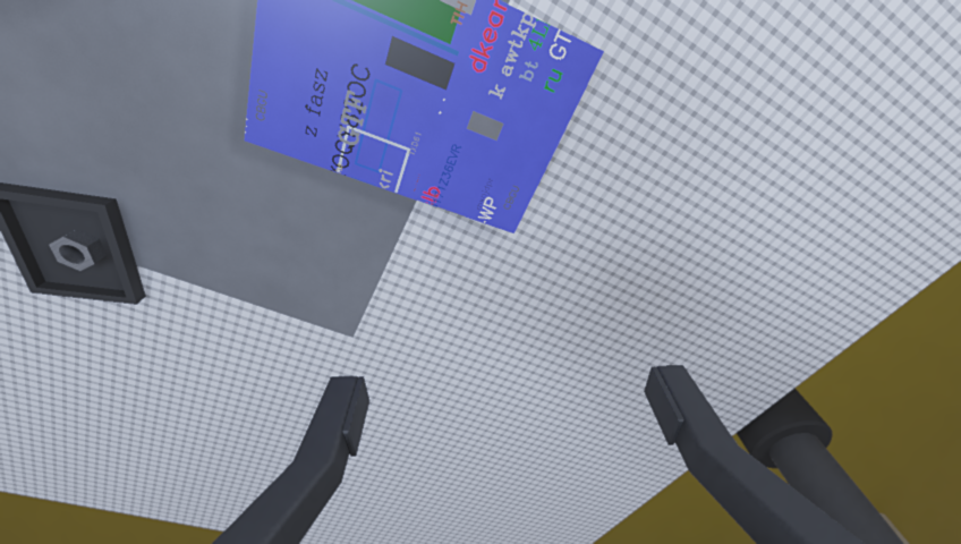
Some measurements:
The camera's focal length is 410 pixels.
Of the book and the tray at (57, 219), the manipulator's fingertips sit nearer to the book.
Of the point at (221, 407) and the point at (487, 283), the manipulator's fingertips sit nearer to the point at (487, 283).
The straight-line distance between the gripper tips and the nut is 37.3 cm.
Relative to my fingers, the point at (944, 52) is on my right.
